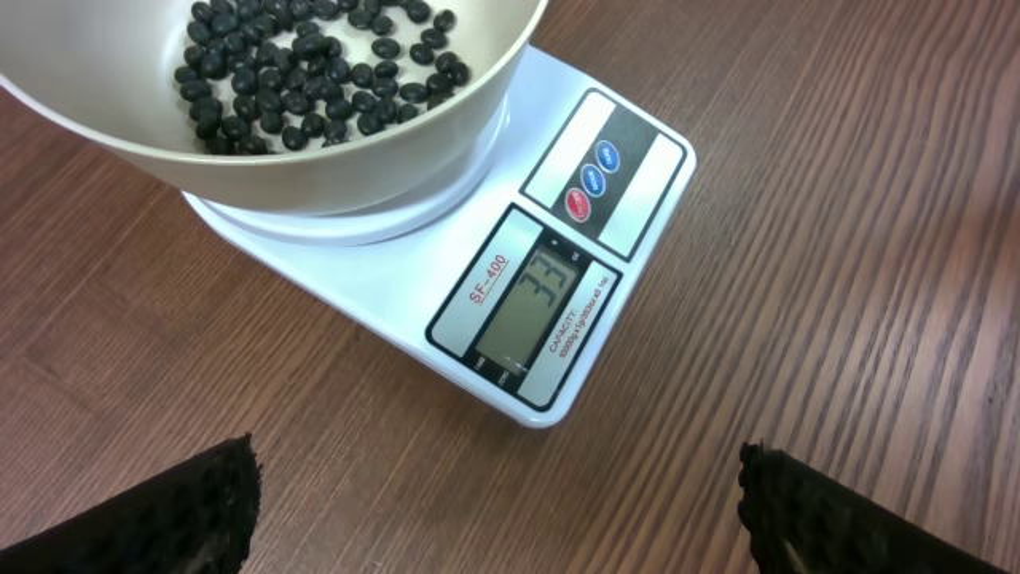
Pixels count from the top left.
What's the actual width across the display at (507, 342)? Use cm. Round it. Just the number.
2
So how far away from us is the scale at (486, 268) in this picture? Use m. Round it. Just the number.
0.21
